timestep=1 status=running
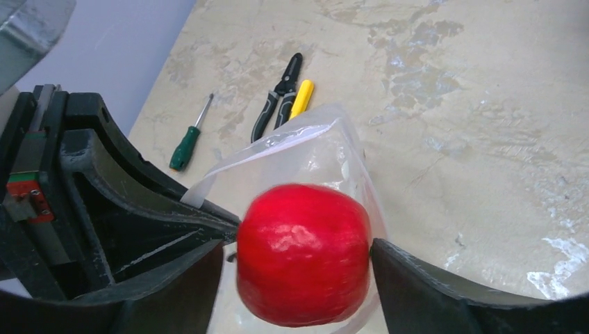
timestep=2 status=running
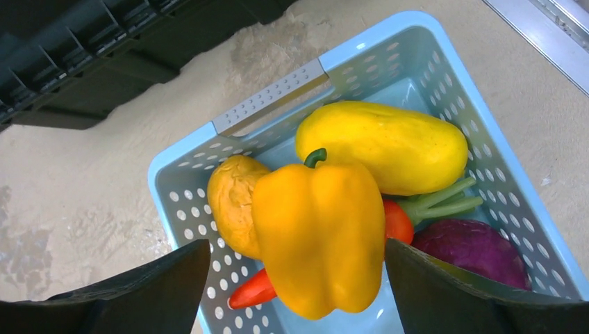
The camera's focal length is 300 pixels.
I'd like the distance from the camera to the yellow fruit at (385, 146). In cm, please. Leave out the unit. 18.7
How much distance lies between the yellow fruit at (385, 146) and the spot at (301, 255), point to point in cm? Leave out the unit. 8.6
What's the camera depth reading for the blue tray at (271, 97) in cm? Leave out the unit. 18.5
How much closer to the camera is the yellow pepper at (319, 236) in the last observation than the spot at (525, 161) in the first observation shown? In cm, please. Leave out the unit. 15.8
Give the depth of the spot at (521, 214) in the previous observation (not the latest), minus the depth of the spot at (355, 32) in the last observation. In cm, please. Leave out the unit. 4.2
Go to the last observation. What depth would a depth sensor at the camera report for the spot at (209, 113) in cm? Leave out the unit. 29.4
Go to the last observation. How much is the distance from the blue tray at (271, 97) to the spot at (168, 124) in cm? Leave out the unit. 17.0
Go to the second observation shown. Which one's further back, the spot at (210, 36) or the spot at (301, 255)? spot at (210, 36)
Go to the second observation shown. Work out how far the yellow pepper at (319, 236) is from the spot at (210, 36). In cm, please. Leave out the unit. 21.0
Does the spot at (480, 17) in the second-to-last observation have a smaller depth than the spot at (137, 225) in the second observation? No.
